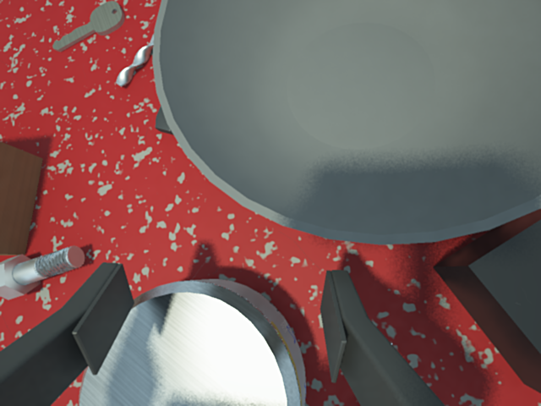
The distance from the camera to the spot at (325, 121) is 15 centimeters.
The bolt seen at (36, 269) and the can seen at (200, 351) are 10 centimeters apart.
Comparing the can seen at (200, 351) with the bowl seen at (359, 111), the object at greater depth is the bowl.
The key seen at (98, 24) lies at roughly 19 centimeters from the camera.
